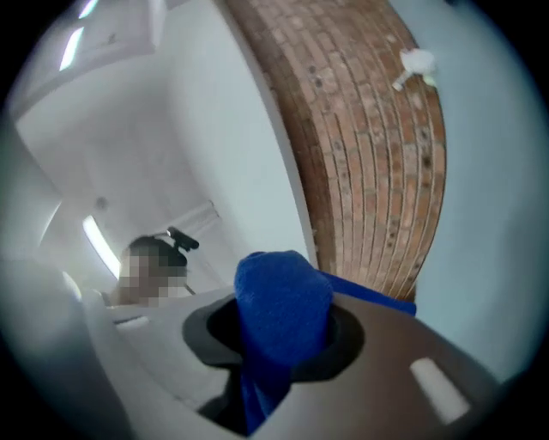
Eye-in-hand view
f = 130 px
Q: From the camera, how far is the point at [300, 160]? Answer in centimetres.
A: 67.7 cm
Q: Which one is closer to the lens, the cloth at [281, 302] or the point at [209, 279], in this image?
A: the cloth at [281, 302]
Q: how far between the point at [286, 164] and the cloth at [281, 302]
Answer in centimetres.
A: 63.3 cm
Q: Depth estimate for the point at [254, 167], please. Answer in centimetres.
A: 73.7 cm
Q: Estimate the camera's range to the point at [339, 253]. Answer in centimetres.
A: 82.5 cm
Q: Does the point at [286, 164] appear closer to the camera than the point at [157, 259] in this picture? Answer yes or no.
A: no
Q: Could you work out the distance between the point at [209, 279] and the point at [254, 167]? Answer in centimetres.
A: 206.0 cm
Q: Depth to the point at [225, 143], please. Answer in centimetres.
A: 78.6 cm
